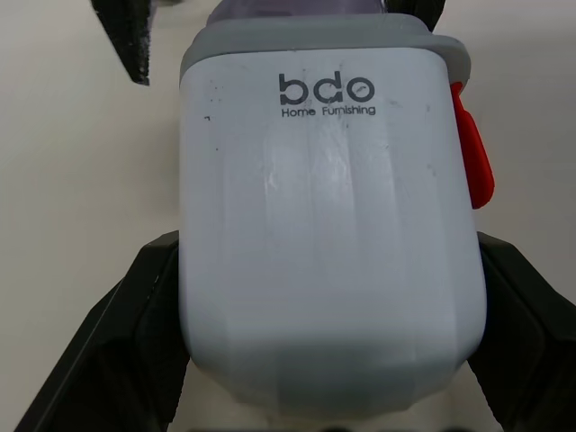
Give me the range from the camera to the red latch located at (472, 157). Tell me briefly.
Answer: Around 8.2 centimeters.
Please report the distance between the lens and the spot at pixel (473, 197). Tell me briefly.
Answer: Depth: 8.3 centimeters.
What is the Euclidean distance between the spot at pixel (473, 197) and the red latch located at (472, 157)? Tell me briefly.
Answer: Roughly 0.9 centimeters in a straight line.
camera to the spot at pixel (361, 85) distance pls
Tell me briefly.
Answer: Approximately 7.0 centimeters.
